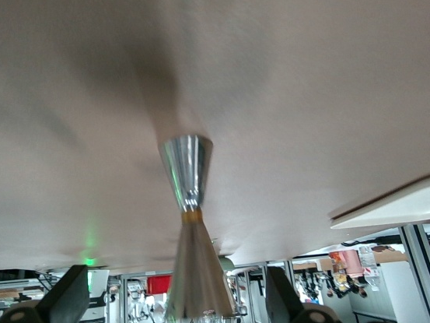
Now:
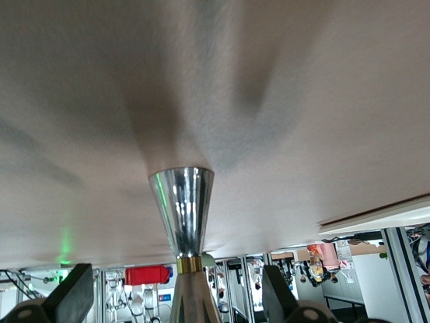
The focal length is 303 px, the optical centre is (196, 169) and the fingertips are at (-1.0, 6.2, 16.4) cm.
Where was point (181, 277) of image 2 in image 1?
[185, 229]
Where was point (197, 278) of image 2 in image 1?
[199, 232]
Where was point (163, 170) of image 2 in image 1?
[169, 138]
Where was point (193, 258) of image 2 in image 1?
[195, 210]
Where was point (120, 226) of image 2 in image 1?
[138, 209]
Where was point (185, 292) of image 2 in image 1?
[187, 246]
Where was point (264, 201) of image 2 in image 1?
[269, 181]
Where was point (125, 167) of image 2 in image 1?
[137, 134]
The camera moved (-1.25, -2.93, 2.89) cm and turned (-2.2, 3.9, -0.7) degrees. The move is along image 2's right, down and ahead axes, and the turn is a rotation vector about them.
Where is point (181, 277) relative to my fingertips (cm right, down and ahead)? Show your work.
In image 1: (185, 229)
Lens distortion: small
With the camera's turn undone = (185, 229) rotated by (2.2, -3.9, 0.7) degrees = (164, 217)
Shift in y = 217 − 277 = -60 px
Pixels from centre = 217 − 169 = 48 px
Depth = (focal length × move down − pixels from centre × move ahead) / shift = (303 × (-2.93) − 48 × 2.89) / (-60) = (-887.79 − 138.72) / (-60) = -1026.51 / (-60) = 17.1 cm
Right of the camera = (x − centre x) × depth / focal length = (181 − 196) × 17.1 / 303 = -0.8 cm
Down from the camera = (y − centre y) × depth / focal length = (277 − 169) × 17.1 / 303 = 6.1 cm
From the fingertips = (right, down, depth) − fingertips = (-0.8, 6.1, 17.1) − (-1.0, 6.2, 16.4) = (0.2, -0.1, 0.7) cm
Would closing now pinch that exact spot? maybe
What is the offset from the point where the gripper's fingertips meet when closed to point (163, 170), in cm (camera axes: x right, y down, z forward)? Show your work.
In image 1: (169, 138)
Lens distortion: small
With the camera's turn undone = (169, 138) rotated by (2.2, -3.9, 0.7) degrees = (148, 125)
Shift in y = 125 − 170 = -45 px
Pixels from centre = 125 − 169 = -44 px
Depth = (focal length × move down − pixels from centre × move ahead) / shift = (303 × (-2.93) − (-44) × 2.89) / (-45) = (-887.79 − (-127.16)) / (-45) = -760.63 / (-45) = 16.9 cm
Right of the camera = (x − centre x) × depth / focal length = (163 − 196) × 16.9 / 303 = -1.8 cm
Down from the camera = (y − centre y) × depth / focal length = (170 − 169) × 16.9 / 303 = 0.1 cm
From the fingertips = (right, down, depth) − fingertips = (-1.8, 0.1, 16.9) − (-1.0, 6.2, 16.4) = (-0.8, -6.1, 0.5) cm
Would closing now pinch that exact spot? no
